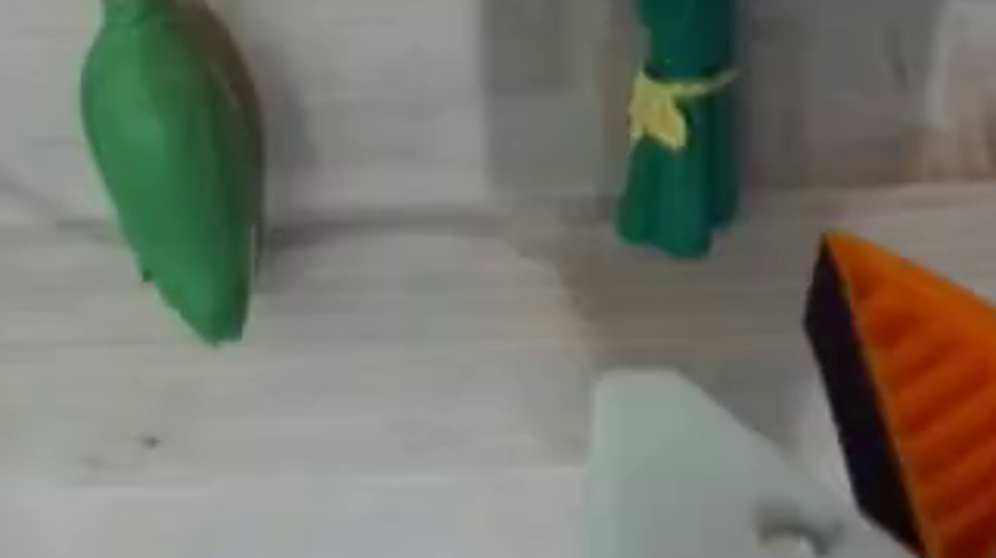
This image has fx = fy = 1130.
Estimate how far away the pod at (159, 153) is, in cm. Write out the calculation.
Physical size ≈ 3.9 cm
Edges: (96, 175), (261, 120)
Size in the image = √((261 - 96)² + (175 - 120)²) = 174 px
Depth = focal length × physical size / size in the image = 1130 × 3.9 / 174 = 25.3 cm
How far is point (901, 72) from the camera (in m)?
0.284
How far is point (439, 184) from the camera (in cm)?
29.0
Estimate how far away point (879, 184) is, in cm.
29.7
